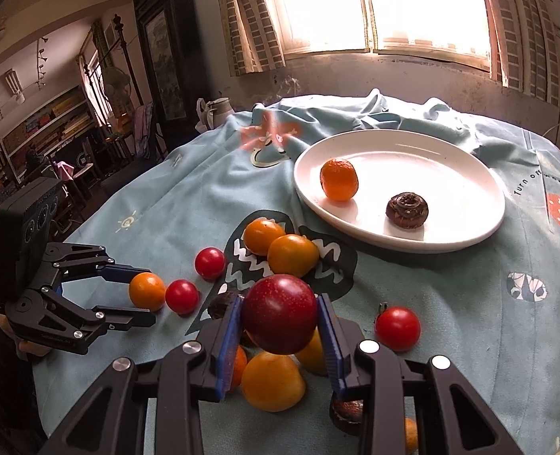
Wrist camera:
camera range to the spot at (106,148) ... 117.0 inches.
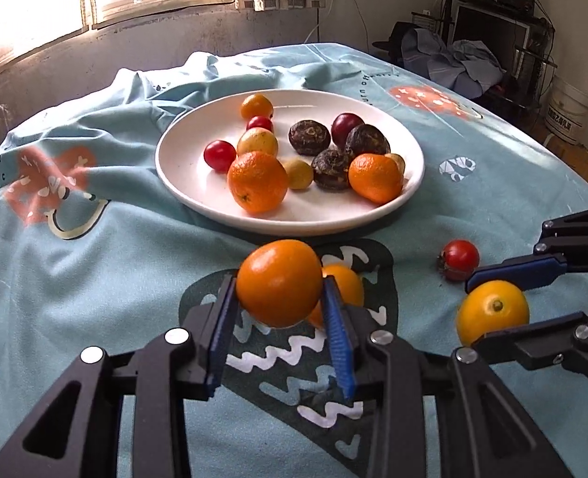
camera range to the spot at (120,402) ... 2.5 inches.
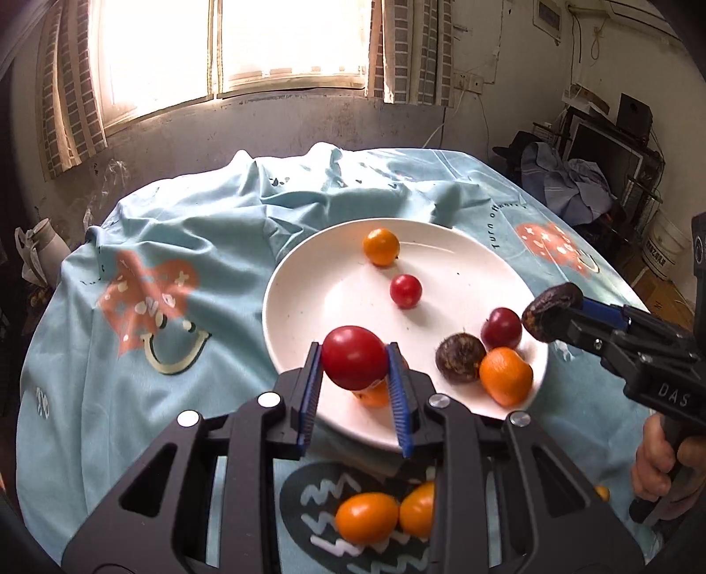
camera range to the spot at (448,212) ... 14.7 inches.
